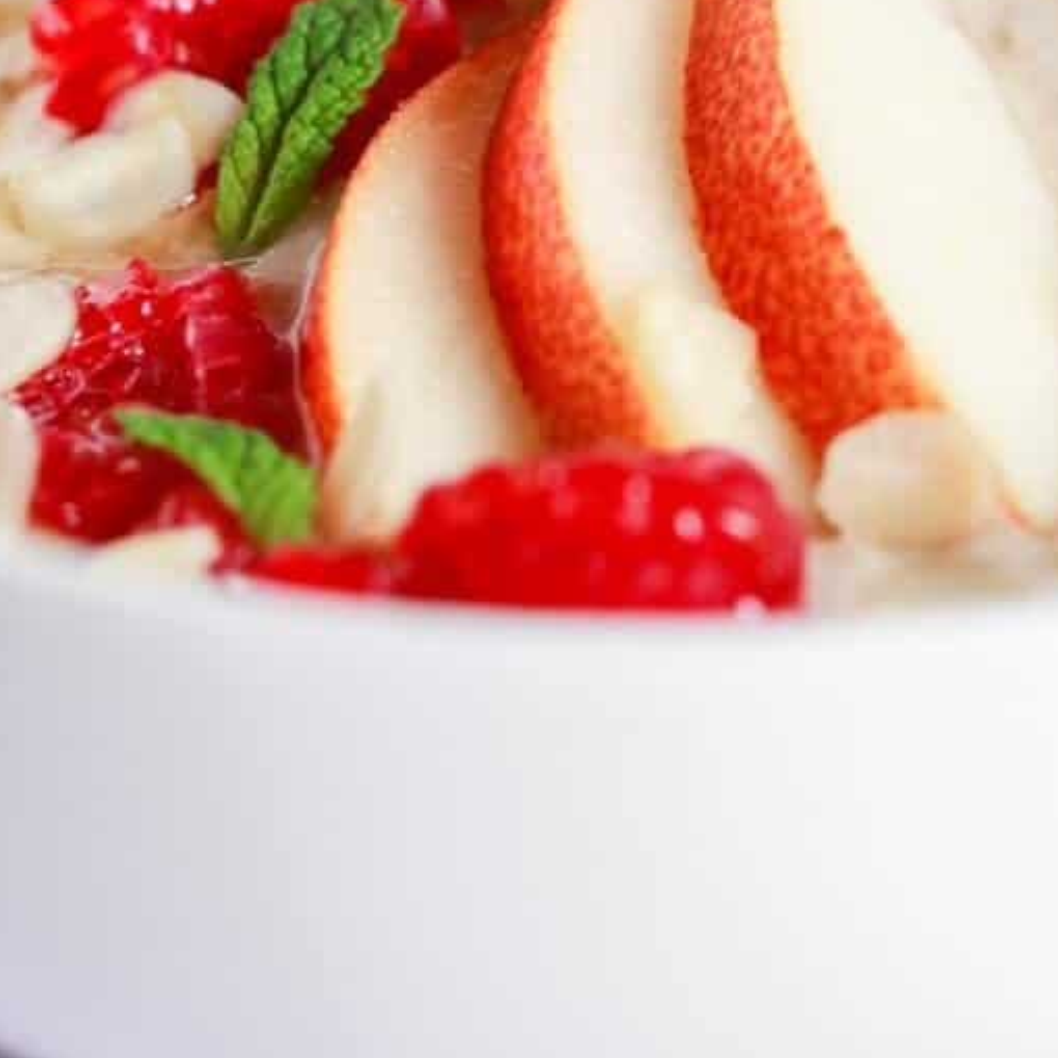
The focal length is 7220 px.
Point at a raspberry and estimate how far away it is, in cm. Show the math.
Location: (218, 28)
Edges: (28, 36), (451, 17)
Span in pixels = sqrt((451 - 28)^2 + (36 - 17)^2) = 423 px
Actual span: about 2.6 cm
Distance from the camera = focal length * actual span / span in pixels = 7220 * 2.6 / 423 = 44.4 cm
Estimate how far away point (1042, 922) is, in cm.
37.3
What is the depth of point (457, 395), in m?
0.41
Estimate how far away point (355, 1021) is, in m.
0.38
